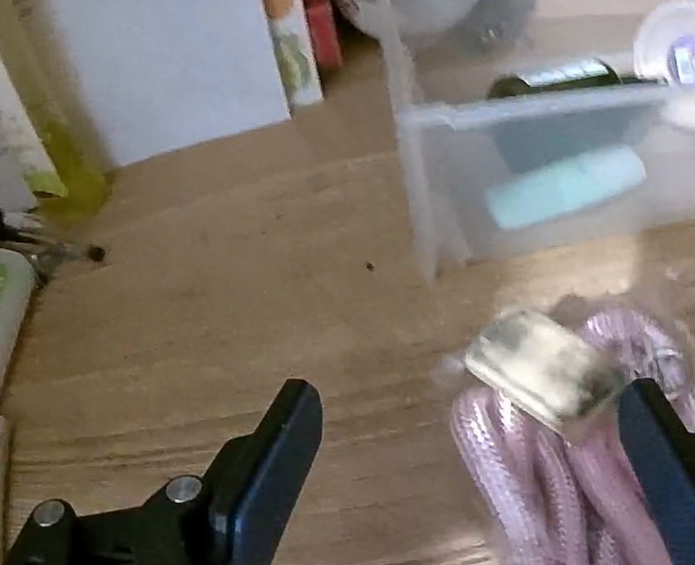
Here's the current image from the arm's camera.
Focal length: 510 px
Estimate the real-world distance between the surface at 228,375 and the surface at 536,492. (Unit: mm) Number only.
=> 119
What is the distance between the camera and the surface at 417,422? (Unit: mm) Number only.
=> 163
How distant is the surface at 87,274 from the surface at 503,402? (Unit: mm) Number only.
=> 213
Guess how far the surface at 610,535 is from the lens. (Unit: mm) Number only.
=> 111
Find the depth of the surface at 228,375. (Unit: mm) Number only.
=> 189
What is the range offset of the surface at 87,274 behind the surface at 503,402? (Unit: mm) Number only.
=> 109
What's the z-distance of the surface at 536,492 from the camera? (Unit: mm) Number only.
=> 119
